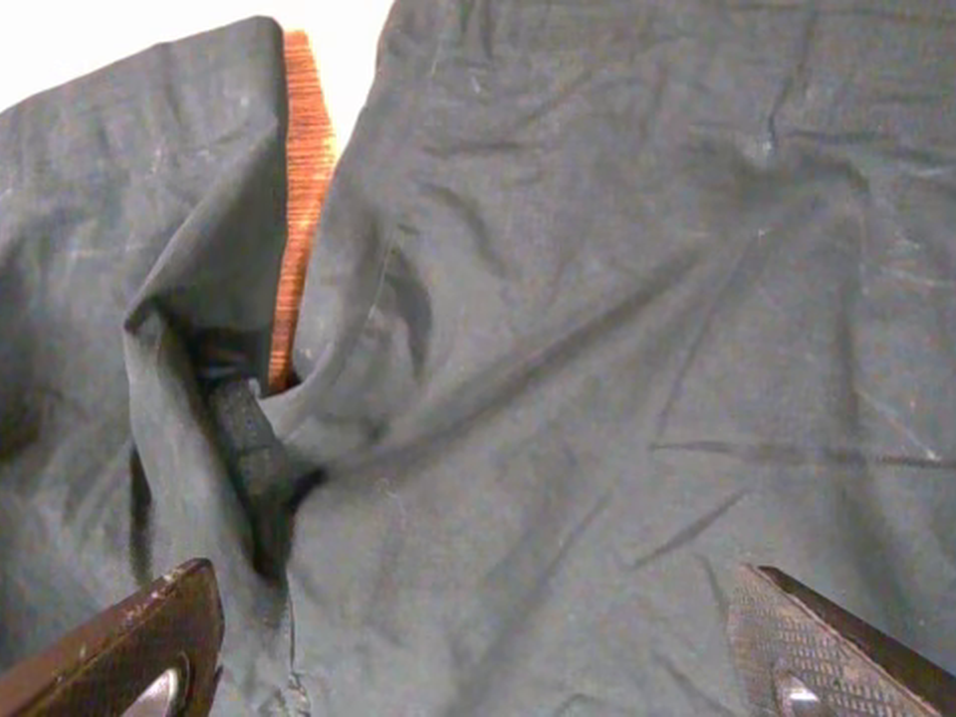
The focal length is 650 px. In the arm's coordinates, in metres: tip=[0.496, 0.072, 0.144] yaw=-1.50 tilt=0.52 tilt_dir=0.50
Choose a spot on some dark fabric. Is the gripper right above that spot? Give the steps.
Dark fabric: at (716, 327)
Spot straight below the gripper: (585, 467)
Error right in the picture ~ 0.048 m
Error up in the picture ~ 0.052 m
Picture right, in the arm's axes = (cos(yaw), sin(yaw)) = (cos(-1.50), sin(-1.50)) = (0.071, -0.997)
Picture up, in the arm's axes = (-sin(yaw), cos(yaw)) = (0.997, 0.071)
Move = error right * picture right + error up * picture up = 0.048 * (0.071, -0.997) + 0.052 * (0.997, 0.071) = (0.055, -0.044) m
New position = tip + move = (0.496, 0.072) + (0.055, -0.044) = (0.551, 0.028) m
Length of the move = sqrt(0.055**2 + (-0.044)**2) = 0.070 m
Lined up (within 0.02 m)? 0.070 >= 0.02, so no
